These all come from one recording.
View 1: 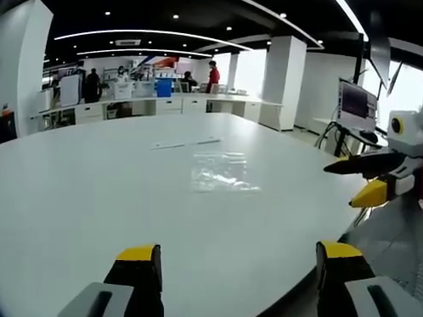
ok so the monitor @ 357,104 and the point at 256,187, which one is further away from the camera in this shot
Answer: the monitor @ 357,104
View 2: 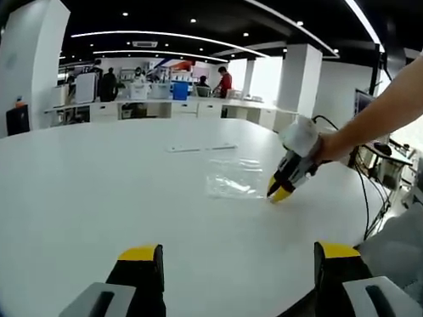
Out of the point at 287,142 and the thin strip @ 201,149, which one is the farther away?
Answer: the thin strip @ 201,149
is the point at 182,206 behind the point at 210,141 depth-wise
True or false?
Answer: false
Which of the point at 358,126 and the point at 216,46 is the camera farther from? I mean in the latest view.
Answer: the point at 216,46
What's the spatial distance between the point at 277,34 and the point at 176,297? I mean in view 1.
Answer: 5.28m
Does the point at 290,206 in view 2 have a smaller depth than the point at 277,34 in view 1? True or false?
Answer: true
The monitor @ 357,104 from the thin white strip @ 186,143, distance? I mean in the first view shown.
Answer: 0.90m
